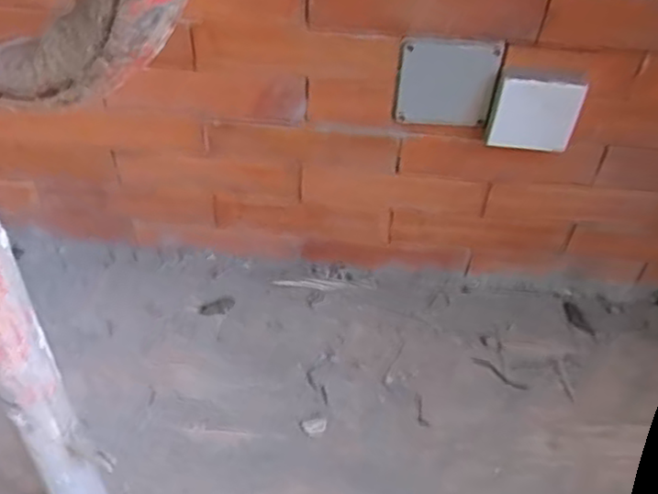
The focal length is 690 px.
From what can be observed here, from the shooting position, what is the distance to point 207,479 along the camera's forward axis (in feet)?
2.514

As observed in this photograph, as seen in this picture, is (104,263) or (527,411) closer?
(527,411)

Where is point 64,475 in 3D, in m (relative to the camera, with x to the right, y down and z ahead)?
(-0.208, 0.180, 0.544)

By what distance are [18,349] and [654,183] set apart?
715mm

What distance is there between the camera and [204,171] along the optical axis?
0.851m

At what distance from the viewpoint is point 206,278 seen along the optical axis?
936 mm

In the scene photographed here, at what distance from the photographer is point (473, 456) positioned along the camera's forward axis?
784 millimetres

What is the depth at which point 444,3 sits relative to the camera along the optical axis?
67.0 cm

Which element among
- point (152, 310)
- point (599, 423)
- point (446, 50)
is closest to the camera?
point (446, 50)

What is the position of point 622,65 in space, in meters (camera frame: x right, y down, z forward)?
(0.302, -0.186, 0.710)

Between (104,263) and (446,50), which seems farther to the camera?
(104,263)

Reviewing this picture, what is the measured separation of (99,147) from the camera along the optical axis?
83.7cm

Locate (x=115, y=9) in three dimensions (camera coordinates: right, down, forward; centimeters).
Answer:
(-5.5, -6.1, 17.7)

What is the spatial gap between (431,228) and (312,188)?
16.9 cm

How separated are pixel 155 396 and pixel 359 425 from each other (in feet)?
0.822

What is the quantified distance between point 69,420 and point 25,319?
12.9 centimetres

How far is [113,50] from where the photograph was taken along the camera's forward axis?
0.617ft

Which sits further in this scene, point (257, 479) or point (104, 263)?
point (104, 263)

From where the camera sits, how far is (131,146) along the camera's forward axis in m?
0.830

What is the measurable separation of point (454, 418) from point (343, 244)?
0.892ft

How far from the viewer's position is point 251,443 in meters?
0.786

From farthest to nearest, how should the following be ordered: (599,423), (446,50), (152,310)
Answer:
(152,310) > (599,423) > (446,50)

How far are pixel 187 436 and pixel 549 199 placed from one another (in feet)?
1.706
